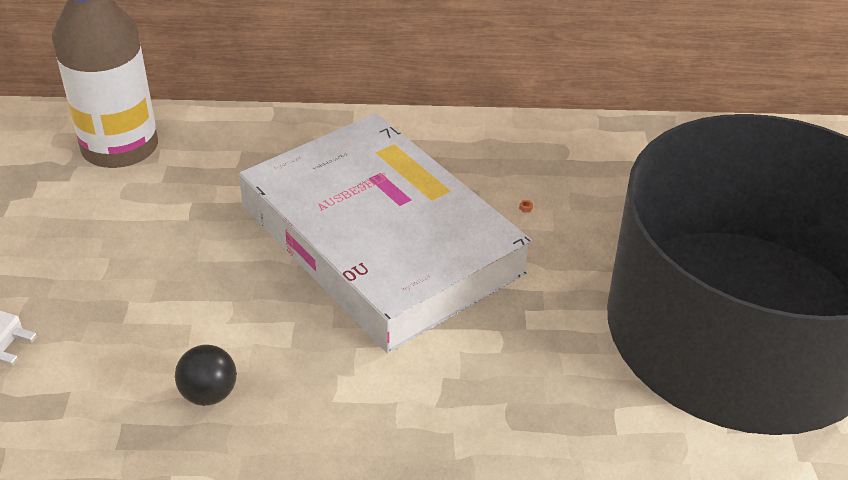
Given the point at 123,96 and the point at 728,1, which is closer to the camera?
the point at 123,96

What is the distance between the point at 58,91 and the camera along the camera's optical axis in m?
1.289

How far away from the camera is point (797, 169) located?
767 mm

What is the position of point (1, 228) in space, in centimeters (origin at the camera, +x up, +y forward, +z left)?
(0.9, 81.0, 32.8)

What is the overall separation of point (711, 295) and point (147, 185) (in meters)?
0.465

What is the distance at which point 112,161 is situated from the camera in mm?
862

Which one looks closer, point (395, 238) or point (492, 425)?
point (492, 425)

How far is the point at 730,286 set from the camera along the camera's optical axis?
779 millimetres

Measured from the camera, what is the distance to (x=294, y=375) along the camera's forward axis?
2.334 ft

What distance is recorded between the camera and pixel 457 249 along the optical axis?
75.7 centimetres

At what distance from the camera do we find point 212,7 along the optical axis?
1208 millimetres

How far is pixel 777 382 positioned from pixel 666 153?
184 millimetres

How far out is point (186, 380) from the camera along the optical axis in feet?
2.186

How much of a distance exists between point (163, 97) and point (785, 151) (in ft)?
2.626

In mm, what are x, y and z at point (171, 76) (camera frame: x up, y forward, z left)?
(199, 1273, 308)

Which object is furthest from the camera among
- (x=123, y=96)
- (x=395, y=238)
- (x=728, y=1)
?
(x=728, y=1)

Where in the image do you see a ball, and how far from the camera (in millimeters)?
(205, 375), 665 millimeters

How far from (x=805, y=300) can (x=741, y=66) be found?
1.842 feet
